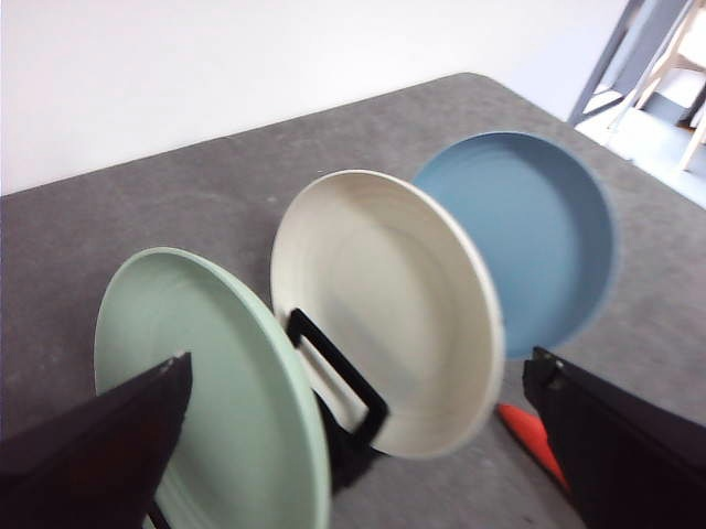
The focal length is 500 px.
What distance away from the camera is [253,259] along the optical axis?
1.706 feet

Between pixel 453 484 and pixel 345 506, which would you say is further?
pixel 453 484

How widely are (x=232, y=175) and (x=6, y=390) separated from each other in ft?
1.072

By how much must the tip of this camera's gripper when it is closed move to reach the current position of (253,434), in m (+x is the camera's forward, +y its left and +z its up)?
(0.143, 0.059, -0.066)

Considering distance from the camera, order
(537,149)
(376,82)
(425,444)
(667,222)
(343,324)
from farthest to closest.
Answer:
(376,82) > (667,222) > (537,149) > (343,324) > (425,444)

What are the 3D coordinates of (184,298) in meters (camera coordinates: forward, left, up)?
(0.294, 0.103, -0.019)

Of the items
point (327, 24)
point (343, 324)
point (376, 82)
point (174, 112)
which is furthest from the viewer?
point (376, 82)

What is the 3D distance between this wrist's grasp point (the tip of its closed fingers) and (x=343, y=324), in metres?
0.258

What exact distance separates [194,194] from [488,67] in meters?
0.696

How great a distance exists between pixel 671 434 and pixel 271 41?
2.066 feet

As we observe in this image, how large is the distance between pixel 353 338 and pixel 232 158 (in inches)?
13.84

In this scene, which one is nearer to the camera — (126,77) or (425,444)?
(425,444)

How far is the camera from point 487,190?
0.463 m

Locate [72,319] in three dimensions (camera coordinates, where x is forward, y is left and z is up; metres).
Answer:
(0.432, 0.247, -0.046)

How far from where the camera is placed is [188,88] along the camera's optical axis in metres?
0.581

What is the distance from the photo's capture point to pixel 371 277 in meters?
0.364

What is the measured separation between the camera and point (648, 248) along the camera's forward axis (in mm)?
672

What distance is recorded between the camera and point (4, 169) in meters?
0.501

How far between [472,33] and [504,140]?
547 mm

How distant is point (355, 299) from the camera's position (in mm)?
378

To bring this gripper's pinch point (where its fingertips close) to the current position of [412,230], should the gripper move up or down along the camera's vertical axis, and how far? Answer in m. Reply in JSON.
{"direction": "up", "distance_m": 0.049}

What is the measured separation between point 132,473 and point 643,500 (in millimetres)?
91

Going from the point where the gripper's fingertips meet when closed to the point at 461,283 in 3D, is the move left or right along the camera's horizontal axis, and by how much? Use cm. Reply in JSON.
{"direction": "right", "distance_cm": 5.9}

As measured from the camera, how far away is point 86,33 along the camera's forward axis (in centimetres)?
47.0

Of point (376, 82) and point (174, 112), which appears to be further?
point (376, 82)

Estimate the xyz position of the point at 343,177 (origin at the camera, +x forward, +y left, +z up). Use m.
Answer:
(0.337, 0.012, 0.059)

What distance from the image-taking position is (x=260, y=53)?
617 millimetres
